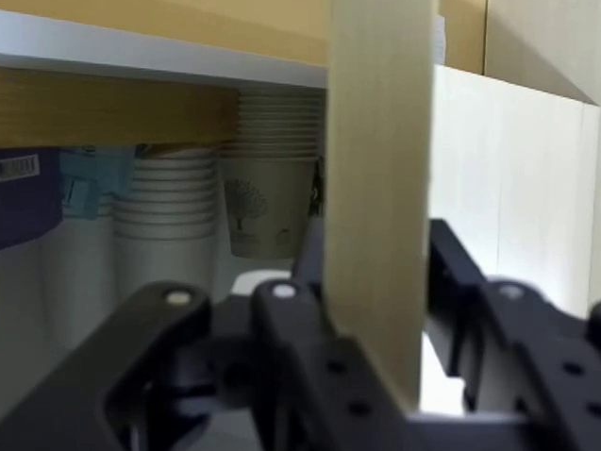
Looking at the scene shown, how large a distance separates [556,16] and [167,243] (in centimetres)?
184.6

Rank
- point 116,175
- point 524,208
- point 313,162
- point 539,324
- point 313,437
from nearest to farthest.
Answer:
point 313,437
point 539,324
point 116,175
point 313,162
point 524,208

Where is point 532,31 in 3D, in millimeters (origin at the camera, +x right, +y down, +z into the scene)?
(684, -578, 2081)

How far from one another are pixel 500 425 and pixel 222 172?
15.62 inches

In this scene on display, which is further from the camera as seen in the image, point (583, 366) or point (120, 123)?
point (120, 123)

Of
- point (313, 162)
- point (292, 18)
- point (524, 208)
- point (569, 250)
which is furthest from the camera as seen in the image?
point (569, 250)

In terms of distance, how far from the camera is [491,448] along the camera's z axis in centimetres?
9.5

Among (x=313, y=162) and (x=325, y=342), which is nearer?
(x=325, y=342)

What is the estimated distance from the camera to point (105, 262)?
1.822 feet

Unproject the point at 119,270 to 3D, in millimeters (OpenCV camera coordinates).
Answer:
(-146, 36, 548)

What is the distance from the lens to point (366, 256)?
148 mm

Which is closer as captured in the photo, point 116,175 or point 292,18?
point 116,175

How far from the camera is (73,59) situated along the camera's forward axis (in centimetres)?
25.9

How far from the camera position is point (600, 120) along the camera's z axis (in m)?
2.05

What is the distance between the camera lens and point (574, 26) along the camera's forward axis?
6.663 ft

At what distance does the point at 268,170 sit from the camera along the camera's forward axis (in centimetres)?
46.7

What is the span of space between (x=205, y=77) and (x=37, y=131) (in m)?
0.10

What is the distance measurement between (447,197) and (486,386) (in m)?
0.64

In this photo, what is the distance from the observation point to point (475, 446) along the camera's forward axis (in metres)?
0.10

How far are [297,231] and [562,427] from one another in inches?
15.65

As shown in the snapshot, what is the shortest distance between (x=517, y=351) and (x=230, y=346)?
0.05 meters

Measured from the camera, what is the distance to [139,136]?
0.38 metres

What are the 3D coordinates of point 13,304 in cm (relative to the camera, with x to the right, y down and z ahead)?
(-24.5, 6.7, 57.8)
